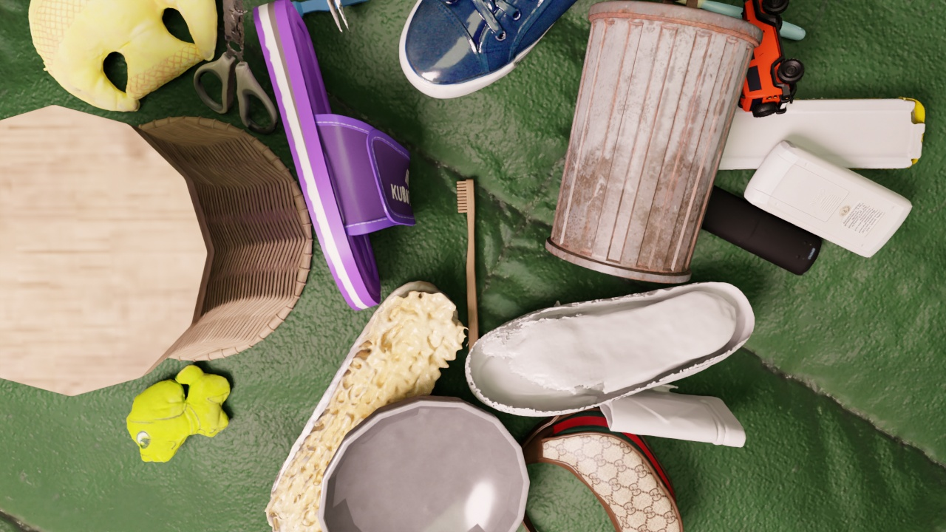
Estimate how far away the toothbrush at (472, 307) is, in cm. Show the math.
Opposite edges: (465, 180), (470, 348)
Real size parallel to the image plane ~ 15.5 cm
Size in the image = sqrt((470 - 465)**2 + (348 - 180)**2) = 168 px
Focal length ~ 680 px
Distance = focal length * real size / size in the image = 680 * 15.5 / 168 = 62.7 cm
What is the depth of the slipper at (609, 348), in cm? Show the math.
Opposite edges: (466, 379), (755, 321)
Real size parallel to the image plane ~ 25.8 cm
Size in the image = sqrt((755 - 466)**2 + (379 - 321)**2) = 295 px
Distance = focal length * real size / size in the image = 680 * 25.8 / 295 = 59.5 cm
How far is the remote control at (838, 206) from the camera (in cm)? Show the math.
Opposite edges: (758, 168), (894, 232)
Real size parallel to the image plane ~ 13.1 cm
Size in the image = sqrt((894 - 758)**2 + (232 - 168)**2) = 150 px
Distance = focal length * real size / size in the image = 680 * 13.1 / 150 = 59.4 cm
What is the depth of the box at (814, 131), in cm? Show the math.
Opposite edges: (728, 135), (923, 133)
Real size parallel to the image plane ~ 17.2 cm
Size in the image = sqrt((923 - 728)**2 + (135 - 133)**2) = 195 px
Distance = focal length * real size / size in the image = 680 * 17.2 / 195 = 60.0 cm
